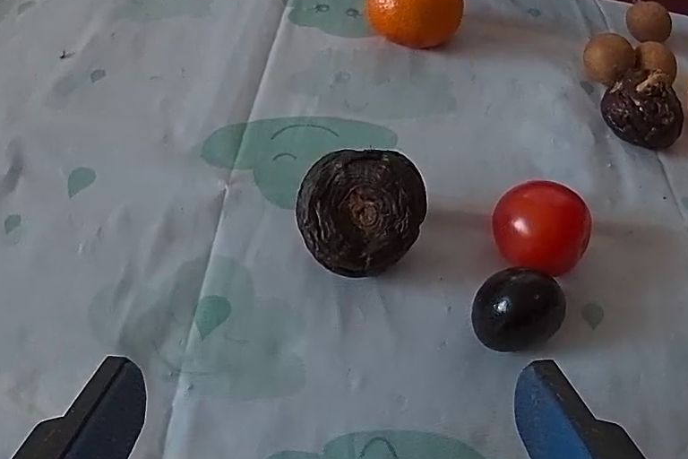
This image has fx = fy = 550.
Q1. I'd like to know the width of the dark wrinkled fruit at x=363, y=199.
(A) 2.3 centimeters
(B) 3.7 centimeters
(C) 6.0 centimeters
A1. B

